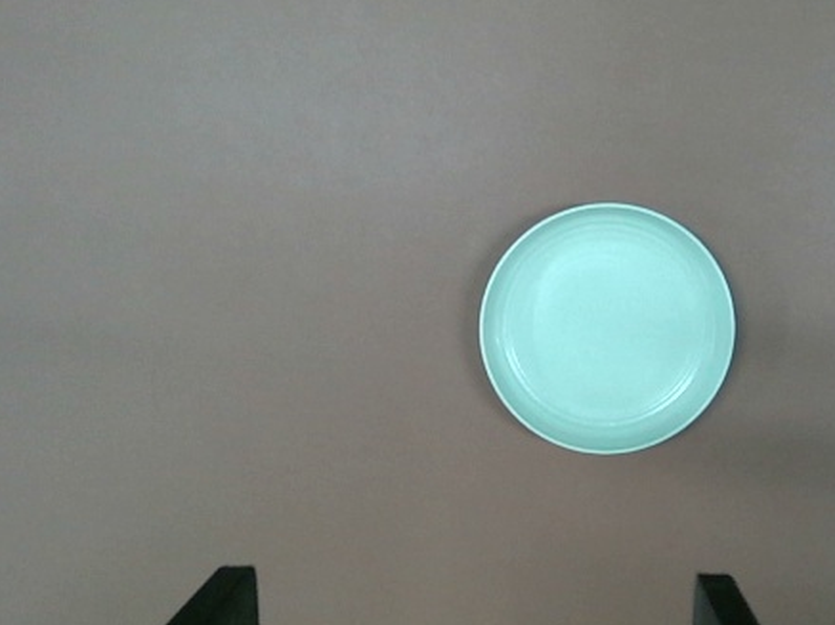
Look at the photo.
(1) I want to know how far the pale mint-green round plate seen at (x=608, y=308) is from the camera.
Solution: 60.1 centimetres
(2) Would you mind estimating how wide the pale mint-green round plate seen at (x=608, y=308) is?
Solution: 19.9 centimetres
